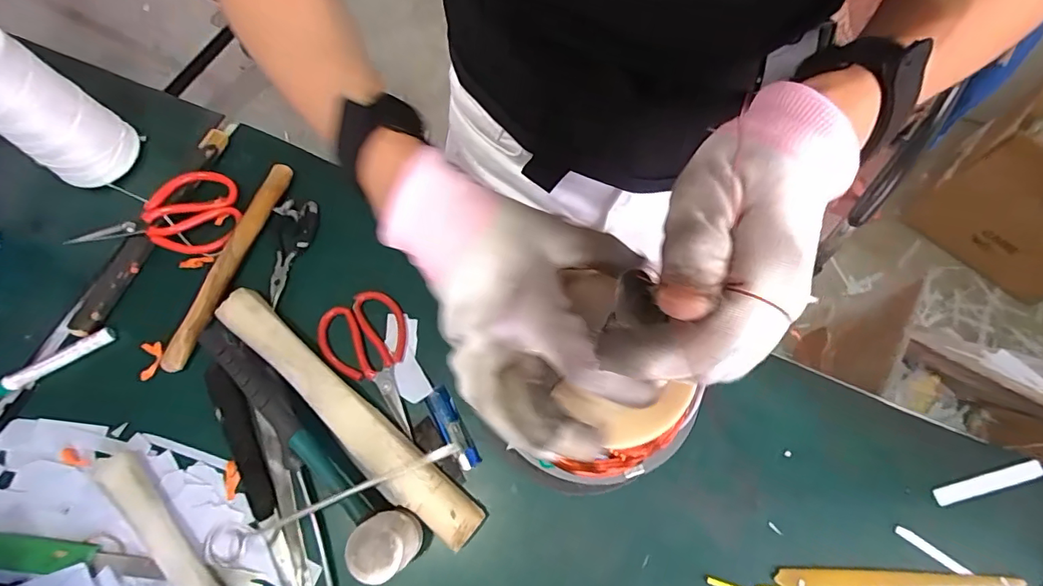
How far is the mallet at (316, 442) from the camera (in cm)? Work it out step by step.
Edges: (201, 338), (412, 560)
Actual size parallel to the image plane ~ 28.1 cm
Size in the image = sqrt((412 - 201)**2 + (560 - 338)**2) = 306 px
Focal length ~ 480 px
Depth = focal length * actual size / size in the image = 480 * 28.1 / 306 = 44.1 cm
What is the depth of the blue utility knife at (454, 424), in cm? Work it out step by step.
Edges: (433, 389), (472, 468)
Actual size parallel to the image plane ~ 8.7 cm
Size in the image = sqrt((472 - 433)**2 + (468 - 389)**2) = 88 px
Depth = focal length * actual size / size in the image = 480 * 8.7 / 88 = 47.5 cm
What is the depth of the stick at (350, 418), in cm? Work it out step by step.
Edges: (223, 301), (472, 537)
Actual size parallel to the image plane ~ 33.2 cm
Size in the image = sqrt((472 - 223)**2 + (537 - 301)**2) = 343 px
Depth = focal length * actual size / size in the image = 480 * 33.2 / 343 = 46.5 cm
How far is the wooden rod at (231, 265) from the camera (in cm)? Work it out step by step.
Edges: (285, 164), (165, 372)
Actual size parallel to the image plane ~ 26.2 cm
Size in the image = sqrt((285 - 165)**2 + (372 - 164)**2) = 240 px
Depth = focal length * actual size / size in the image = 480 * 26.2 / 240 = 52.4 cm
